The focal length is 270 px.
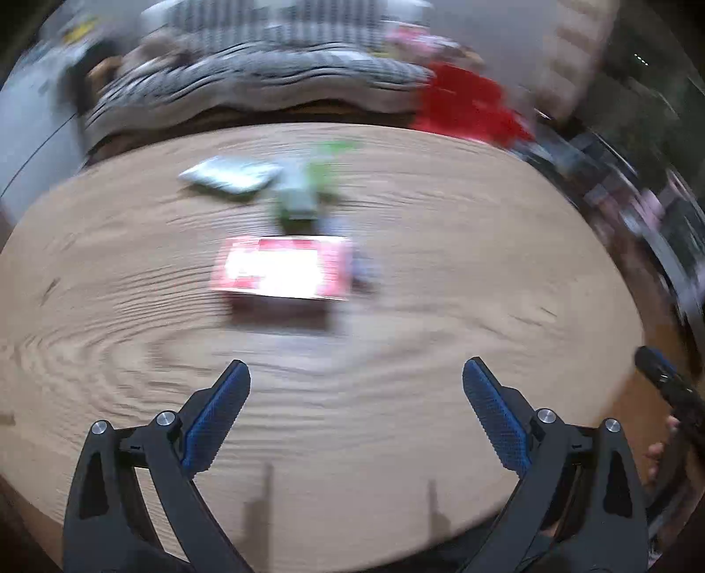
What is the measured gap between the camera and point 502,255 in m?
0.284

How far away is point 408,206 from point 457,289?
0.117 metres

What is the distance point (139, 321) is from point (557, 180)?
1.584 meters

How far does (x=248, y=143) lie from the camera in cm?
34.2

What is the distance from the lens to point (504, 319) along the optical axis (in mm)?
231

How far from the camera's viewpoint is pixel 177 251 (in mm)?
216

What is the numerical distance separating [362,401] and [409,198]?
23.9cm

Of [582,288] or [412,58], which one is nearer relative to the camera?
[582,288]

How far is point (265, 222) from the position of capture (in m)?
0.253

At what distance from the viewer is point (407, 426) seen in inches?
6.54

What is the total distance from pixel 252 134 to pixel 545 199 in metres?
0.546

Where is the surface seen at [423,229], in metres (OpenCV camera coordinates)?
(0.076, -0.060, 0.282)

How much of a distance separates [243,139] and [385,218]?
26.3 centimetres

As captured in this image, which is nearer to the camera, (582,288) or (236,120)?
(582,288)

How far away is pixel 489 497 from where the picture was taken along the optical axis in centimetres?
13.6

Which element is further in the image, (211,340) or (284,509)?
(211,340)

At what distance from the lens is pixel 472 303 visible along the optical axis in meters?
0.235

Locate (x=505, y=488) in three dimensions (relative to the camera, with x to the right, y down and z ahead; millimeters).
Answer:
(118, 157, 140)

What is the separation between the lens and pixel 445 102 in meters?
0.814

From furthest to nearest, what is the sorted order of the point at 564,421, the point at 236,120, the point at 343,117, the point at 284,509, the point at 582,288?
the point at 343,117
the point at 236,120
the point at 582,288
the point at 564,421
the point at 284,509

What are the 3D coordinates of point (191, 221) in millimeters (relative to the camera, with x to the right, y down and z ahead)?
(-169, -67, 240)

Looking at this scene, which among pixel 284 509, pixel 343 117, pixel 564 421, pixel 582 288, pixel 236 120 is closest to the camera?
pixel 284 509

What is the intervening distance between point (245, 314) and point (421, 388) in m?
0.142
